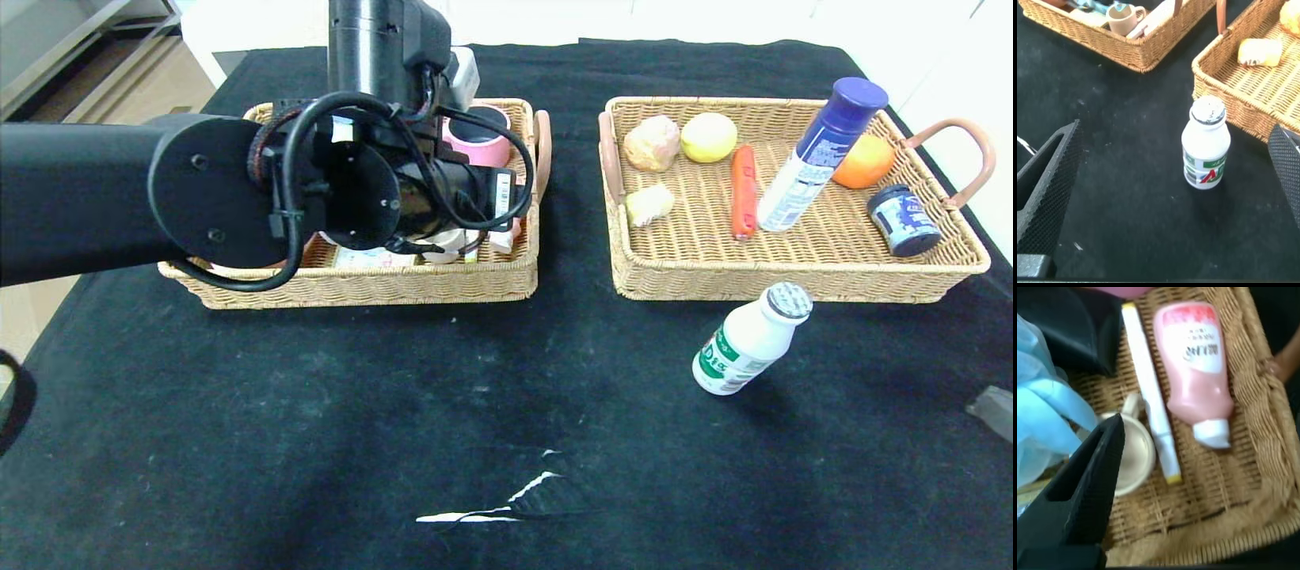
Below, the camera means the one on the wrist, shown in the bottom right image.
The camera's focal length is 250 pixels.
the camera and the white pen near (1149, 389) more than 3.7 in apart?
Yes.
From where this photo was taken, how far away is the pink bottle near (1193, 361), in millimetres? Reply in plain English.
The distance from the camera to the pink bottle near (1193, 361) is 188 mm.
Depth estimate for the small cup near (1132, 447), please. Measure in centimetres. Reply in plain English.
The small cup near (1132, 447) is at a depth of 18.3 cm.
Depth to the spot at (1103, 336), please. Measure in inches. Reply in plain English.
Along the camera's viewing axis, the spot at (1103, 336) is 8.1 in out.
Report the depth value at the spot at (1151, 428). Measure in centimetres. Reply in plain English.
From the lens, the spot at (1151, 428) is about 20.5 cm away.
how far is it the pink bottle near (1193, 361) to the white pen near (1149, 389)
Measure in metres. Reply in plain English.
A string stretched from the pink bottle near (1193, 361) to the white pen near (1149, 389) would measure 0.043 m.
